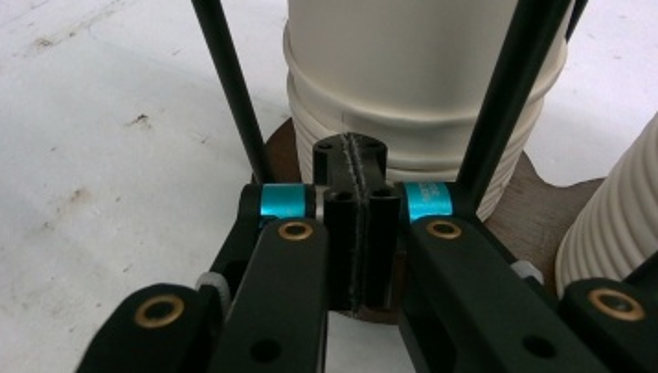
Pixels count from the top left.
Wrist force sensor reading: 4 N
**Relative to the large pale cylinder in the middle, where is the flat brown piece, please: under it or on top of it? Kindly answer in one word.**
Under

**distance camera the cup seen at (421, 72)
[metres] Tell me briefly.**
Maybe 0.086 meters.

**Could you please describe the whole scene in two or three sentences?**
A black gripper with blue metal parts and brass-coloured rings fills the lower part of the view. Beyond it are two off-white, ridged, cylindrical objects, with a flat brown piece beneath them. The surface around them is white with a few dark marks.

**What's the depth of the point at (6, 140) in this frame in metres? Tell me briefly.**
Around 0.195 meters.

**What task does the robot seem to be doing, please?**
It seems to be working close to a pale, ridged cylindrical object, perhaps to pick it up or having just put it down.

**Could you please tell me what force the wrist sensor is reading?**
4 N

